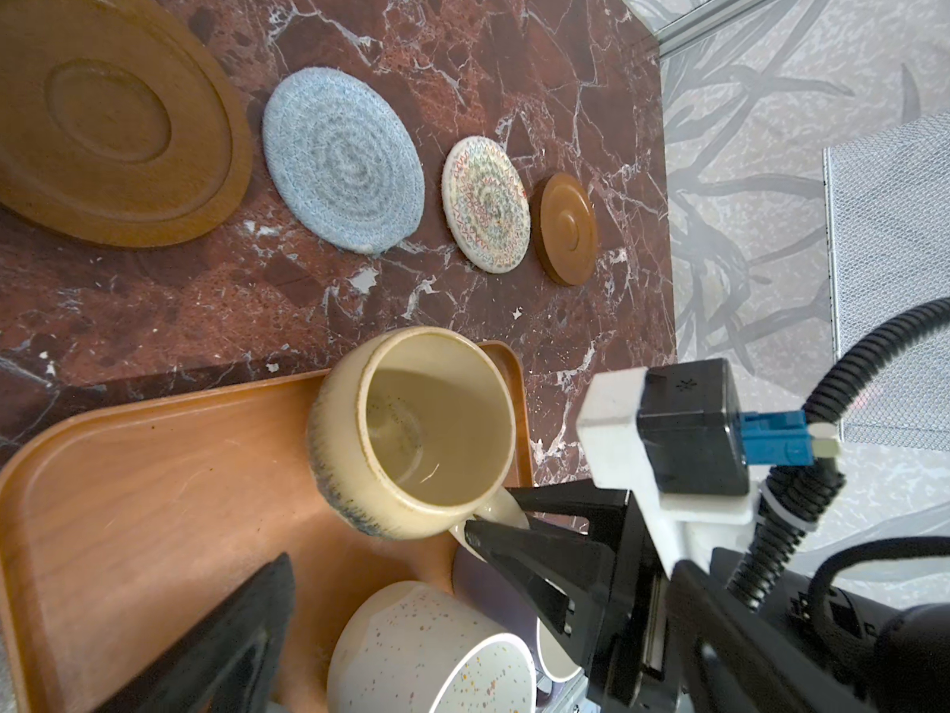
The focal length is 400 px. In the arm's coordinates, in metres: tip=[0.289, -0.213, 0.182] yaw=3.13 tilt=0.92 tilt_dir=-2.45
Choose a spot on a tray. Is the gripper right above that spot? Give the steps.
Tray: pixel (146, 503)
Where the gripper would land: (248, 476)
Error right in the image ≈ -0.042 m
Error up in the image ≈ -0.005 m
Image right, in the arm's axes = (cos(yaw), sin(yaw)) = (cos(3.13), sin(3.13)) = (-1.000, 0.012)
Image up, in the arm's axes = (-sin(yaw), cos(yaw)) = (-0.012, -1.000)
Move = error right × image right + error up × image up = -0.042 × (-1.000, 0.012) + (-0.005) × (-0.012, -1.000) = (0.042, 0.004) m
Goal = tip + move = (0.289, -0.213) + (0.042, 0.004) = (0.331, -0.209) m
Distance to move = √(0.042² + 0.004²) = 0.042 m
Lined up (within 0.02 m)? 0.042 ≥ 0.02, so no
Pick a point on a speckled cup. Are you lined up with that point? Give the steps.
Speckled cup: pixel (423, 655)
Where the gripper would land: (248, 476)
Error right in the image ≈ 0.059 m
Error up in the image ≈ -0.079 m
Image right, in the arm's axes = (cos(yaw), sin(yaw)) = (cos(3.13), sin(3.13)) = (-1.000, 0.012)
Image up, in the arm's axes = (-sin(yaw), cos(yaw)) = (-0.012, -1.000)
Move = error right × image right + error up × image up = 0.059 × (-1.000, 0.012) + (-0.079) × (-0.012, -1.000) = (-0.058, 0.080) m
Goal = tip + move = (0.289, -0.213) + (-0.058, 0.080) = (0.231, -0.133) m
Distance to move = √((-0.058)² + 0.080²) = 0.099 m
Lined up (within 0.02 m)? 0.099 ≥ 0.02, so no
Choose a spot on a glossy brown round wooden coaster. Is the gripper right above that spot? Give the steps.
Glossy brown round wooden coaster: pixel (566, 233)
Where the gripper would land: (248, 476)
Error right in the image ≈ 0.291 m
Error up in the image ≈ 0.194 m
Image right, in the arm's axes = (cos(yaw), sin(yaw)) = (cos(3.13), sin(3.13)) = (-1.000, 0.012)
Image up, in the arm's axes = (-sin(yaw), cos(yaw)) = (-0.012, -1.000)
Move = error right × image right + error up × image up = 0.291 × (-1.000, 0.012) + 0.194 × (-0.012, -1.000) = (-0.293, -0.191) m
Goal = tip + move = (0.289, -0.213) + (-0.293, -0.191) = (-0.004, -0.404) m
Distance to move = √((-0.293)² + (-0.191)²) = 0.350 m
Lined up (within 0.02 m)? 0.350 ≥ 0.02, so no
